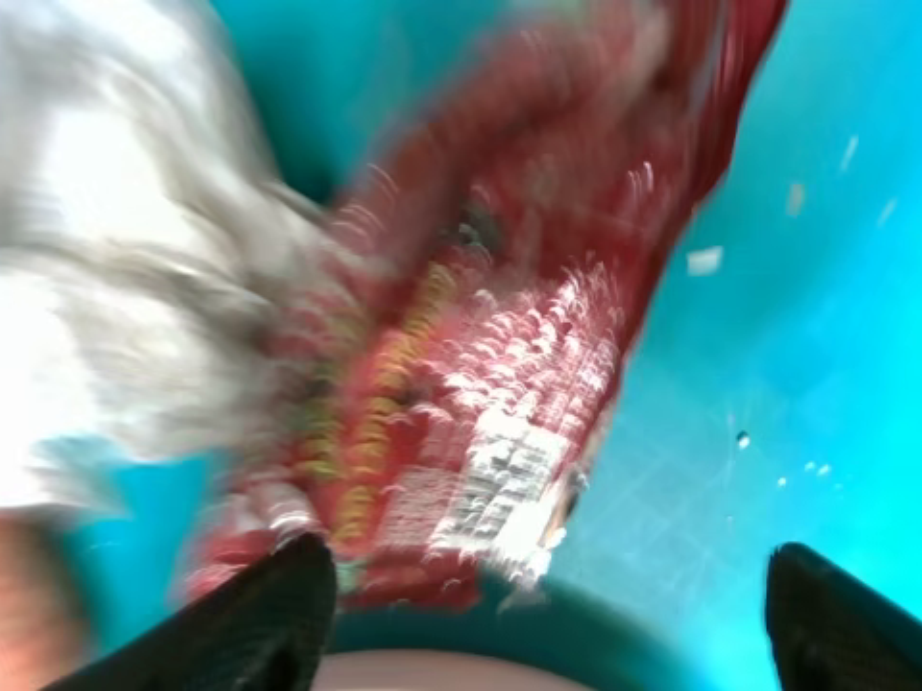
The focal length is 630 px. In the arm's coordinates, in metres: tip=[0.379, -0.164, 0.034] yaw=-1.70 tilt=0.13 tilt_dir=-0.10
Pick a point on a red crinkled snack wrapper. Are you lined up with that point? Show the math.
Red crinkled snack wrapper: at (456, 342)
Going straight down, the gripper lands at: (549, 454)
Error right in the image ≈ -0.013 m
Error up in the image ≈ 0.035 m
Image right, in the arm's axes = (cos(yaw), sin(yaw)) = (cos(-1.70), sin(-1.70)) = (-0.129, -0.992)
Image up, in the arm's axes = (-sin(yaw), cos(yaw)) = (0.992, -0.129)
Move = error right × image right + error up × image up = -0.013 × (-0.129, -0.992) + 0.035 × (0.992, -0.129) = (0.036, 0.008) m
Goal = tip + move = (0.379, -0.164) + (0.036, 0.008) = (0.415, -0.156) m
Distance to move = √(0.036² + 0.008²) = 0.037 m
Lined up (within 0.02 m)? 0.037 ≥ 0.02, so no
